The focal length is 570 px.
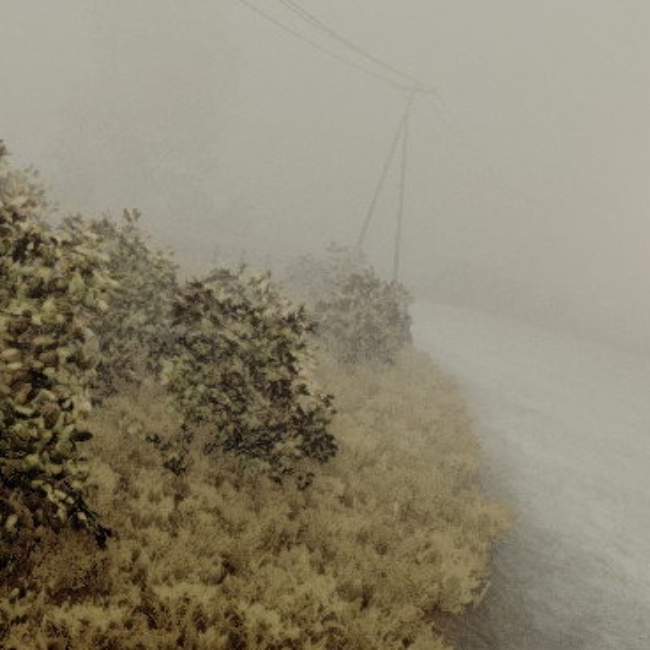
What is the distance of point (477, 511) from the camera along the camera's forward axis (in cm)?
888

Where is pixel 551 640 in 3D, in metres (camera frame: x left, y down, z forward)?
(-2.87, 4.06, 7.25)

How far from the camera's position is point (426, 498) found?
8818 mm

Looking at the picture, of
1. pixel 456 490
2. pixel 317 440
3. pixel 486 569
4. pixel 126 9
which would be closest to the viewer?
pixel 486 569

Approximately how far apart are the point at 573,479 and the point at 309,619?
34.6 ft

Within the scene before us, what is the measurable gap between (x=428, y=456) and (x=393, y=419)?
51.6 inches

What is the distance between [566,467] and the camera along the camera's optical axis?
48.9 feet

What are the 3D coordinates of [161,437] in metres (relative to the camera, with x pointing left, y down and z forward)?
(2.73, 1.88, 8.99)

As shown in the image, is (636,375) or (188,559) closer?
(188,559)

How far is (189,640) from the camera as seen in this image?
4.90 meters

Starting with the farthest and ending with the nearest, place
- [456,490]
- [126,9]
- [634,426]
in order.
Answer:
[126,9] > [634,426] > [456,490]

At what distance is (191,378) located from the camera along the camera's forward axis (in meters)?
7.07

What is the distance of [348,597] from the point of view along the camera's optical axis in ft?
21.0

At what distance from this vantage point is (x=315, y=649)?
17.3ft

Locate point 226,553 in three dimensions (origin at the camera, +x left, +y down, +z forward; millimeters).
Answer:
(1199, 2789, 6528)

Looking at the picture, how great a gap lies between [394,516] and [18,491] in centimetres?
563

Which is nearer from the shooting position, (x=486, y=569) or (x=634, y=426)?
(x=486, y=569)

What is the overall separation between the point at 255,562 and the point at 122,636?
6.45 feet
